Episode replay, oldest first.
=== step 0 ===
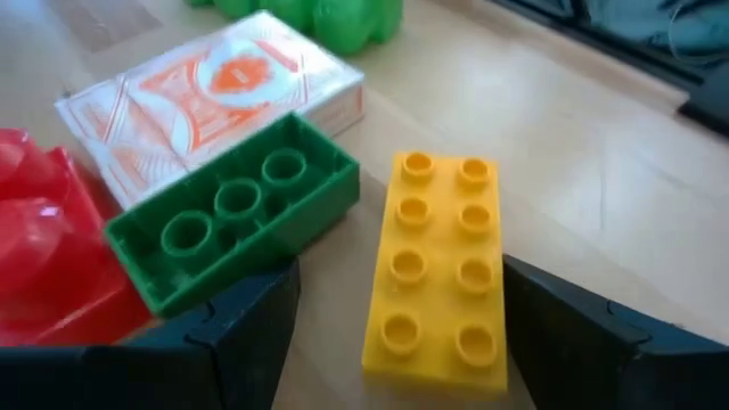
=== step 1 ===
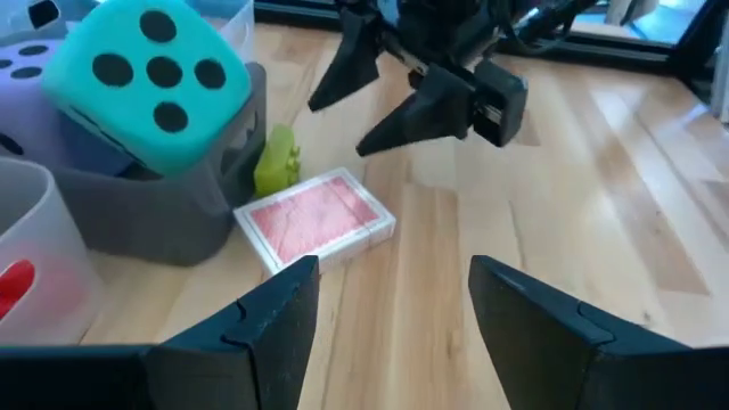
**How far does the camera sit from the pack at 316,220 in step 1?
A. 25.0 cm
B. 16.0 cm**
A

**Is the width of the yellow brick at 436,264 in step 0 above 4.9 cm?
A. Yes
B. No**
B

